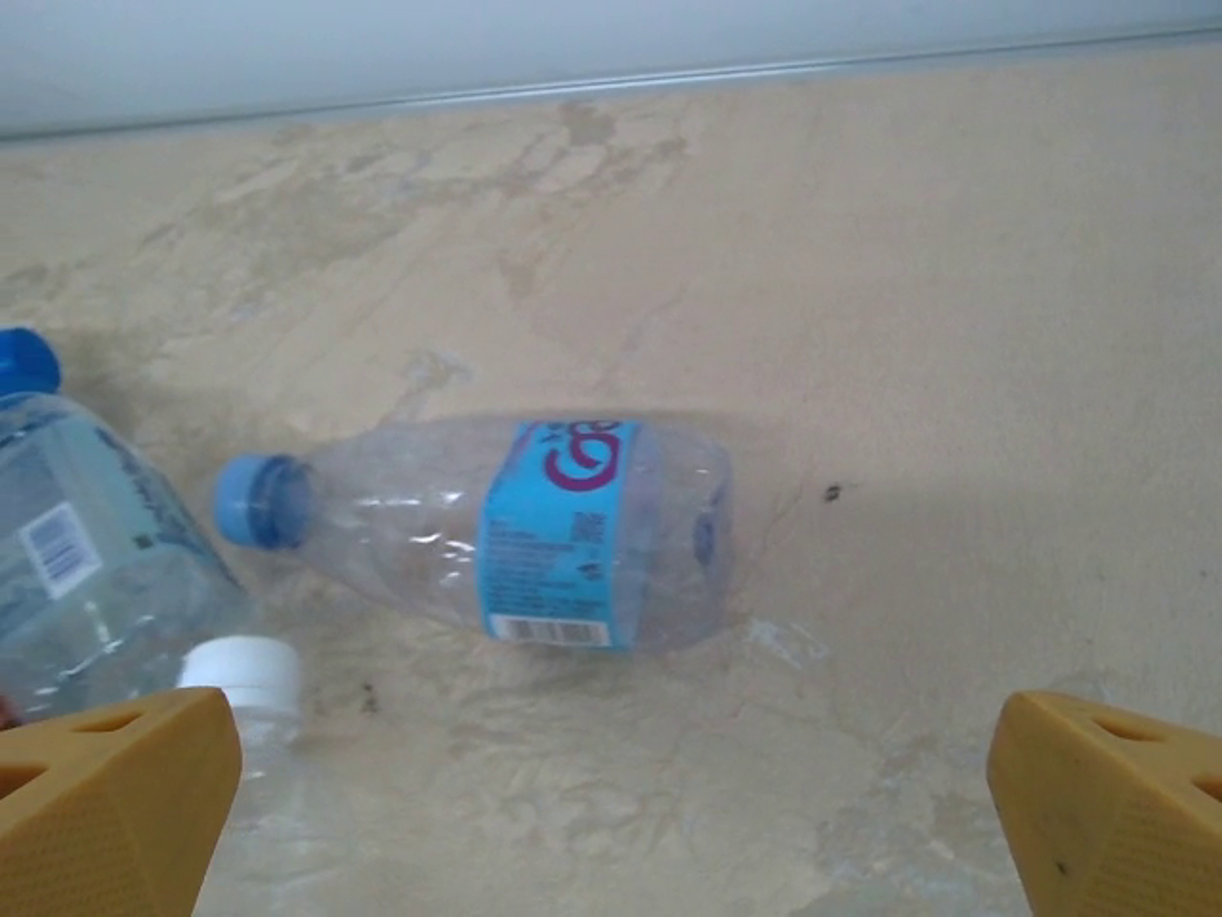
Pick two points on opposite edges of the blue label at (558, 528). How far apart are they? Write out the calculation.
Physical span: about 6.3 cm
Endpoints: (558, 423), (558, 642)
Apparent span = 642 - 423 = 219 px
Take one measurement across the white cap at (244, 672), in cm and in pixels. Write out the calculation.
Physical span: about 3.0 cm
Endpoints: (186, 661), (300, 683)
Apparent span = sqrt((300 - 186)^2 + (683 - 661)^2) = 116 px
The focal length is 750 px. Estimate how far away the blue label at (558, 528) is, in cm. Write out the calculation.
Distance = focal length * physical span / apparent span = 750 * 6.3 / 219 = 21.6 cm
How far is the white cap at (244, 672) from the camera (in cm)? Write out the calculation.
Distance = focal length * physical span / apparent span = 750 * 3.0 / 116 = 19.4 cm
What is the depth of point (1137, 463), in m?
0.240
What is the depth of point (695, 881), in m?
0.193
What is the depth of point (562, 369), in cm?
30.0
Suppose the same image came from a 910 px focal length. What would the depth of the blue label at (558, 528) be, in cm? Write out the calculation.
Distance = focal length * physical span / apparent span = 910 * 6.3 / 219 = 26.2 cm
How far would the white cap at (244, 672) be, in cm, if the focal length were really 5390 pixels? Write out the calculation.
Distance = focal length * physical span / apparent span = 5390 * 3.0 / 116 = 139.4 cm
